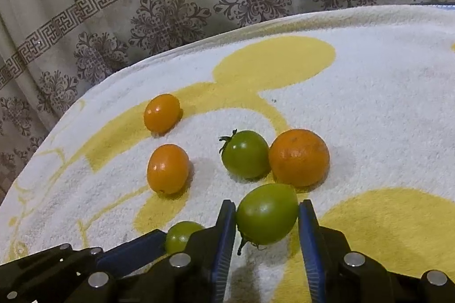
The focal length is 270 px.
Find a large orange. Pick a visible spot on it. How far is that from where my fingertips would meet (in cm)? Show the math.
Where the fingertips would meet: at (266, 215), depth ≈ 12.9 cm
Large orange: at (298, 155), depth ≈ 16.6 cm
Ahead = object depth − fingertip depth = 16.6 − 12.9 = 3.7 cm
Right of the fingertips ≈ 2.0 cm
Down from the fingertips ≈ -2.8 cm
Distance = √(ahead² + right² + down²) = √(3.7² + 2.0² + (-2.8)²) = 5.1 cm
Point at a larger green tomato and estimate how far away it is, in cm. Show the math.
Location: (266, 215)
Edge pixels: (265, 184), (268, 244)
Span in pixels = √((268 − 265)² + (244 − 184)²) = 60 px
Physical span ≈ 2.7 cm
Depth = focal length × physical span / span in pixels = 270 × 2.7 / 60 = 12.2 cm
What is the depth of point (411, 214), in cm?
13.9
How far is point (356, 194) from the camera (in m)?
0.162
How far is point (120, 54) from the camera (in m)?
0.506
